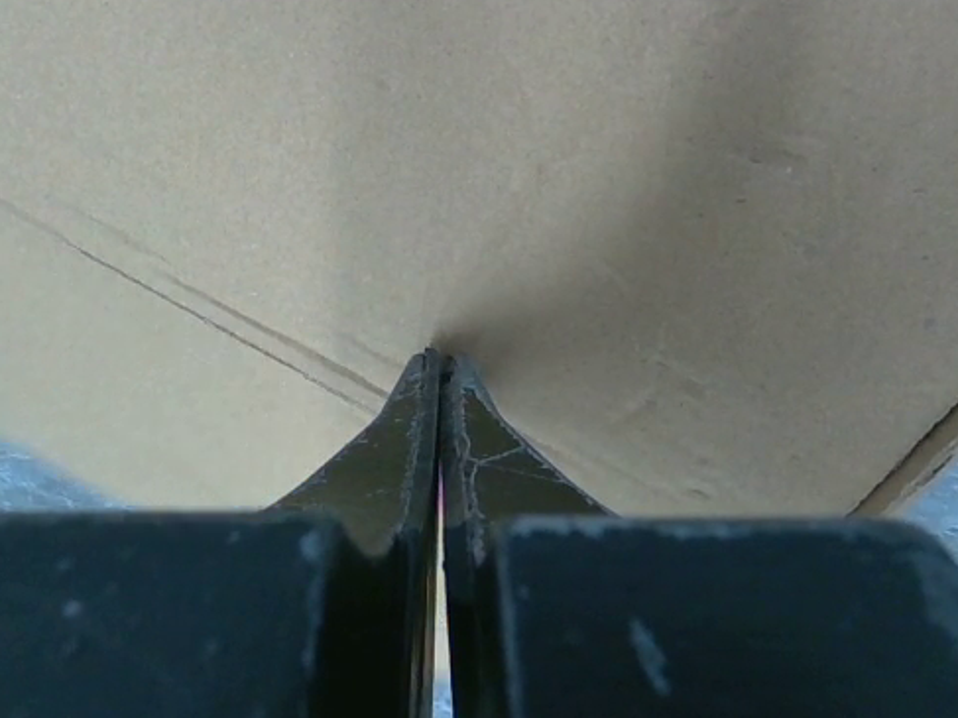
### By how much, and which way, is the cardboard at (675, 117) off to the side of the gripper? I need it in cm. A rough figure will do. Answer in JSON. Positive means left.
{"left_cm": -4}

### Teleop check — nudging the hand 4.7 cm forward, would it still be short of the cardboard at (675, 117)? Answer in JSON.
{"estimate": false}

